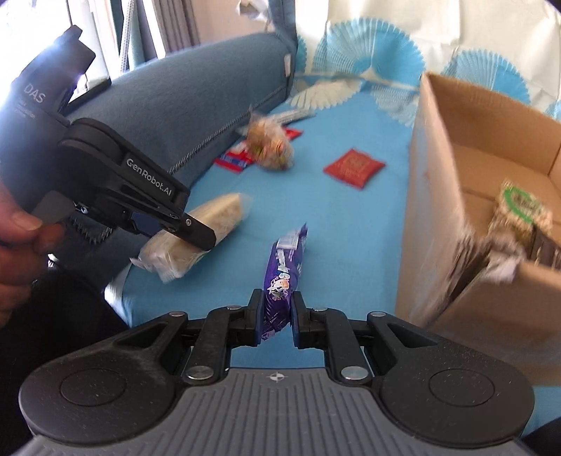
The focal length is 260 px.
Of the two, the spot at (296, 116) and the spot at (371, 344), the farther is the spot at (296, 116).
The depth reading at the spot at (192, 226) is 167 millimetres.
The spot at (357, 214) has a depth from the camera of 280 millimetres.
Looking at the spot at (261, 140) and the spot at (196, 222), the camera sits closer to the spot at (196, 222).
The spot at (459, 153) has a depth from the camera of 304 millimetres.
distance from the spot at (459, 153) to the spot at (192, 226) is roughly 370 millimetres
